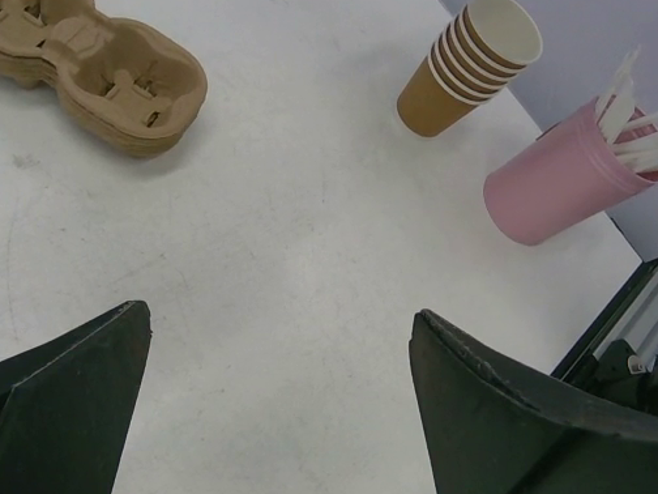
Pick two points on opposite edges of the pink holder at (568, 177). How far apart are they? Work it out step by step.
True span ≈ 15.0 cm
Edge pixels: (499, 228), (611, 150)
Apparent span = sqrt((611 - 499)^2 + (228 - 150)^2) = 136 px
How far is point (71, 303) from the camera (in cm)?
39.0
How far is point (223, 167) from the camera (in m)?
0.489
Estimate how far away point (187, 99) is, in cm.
42.0
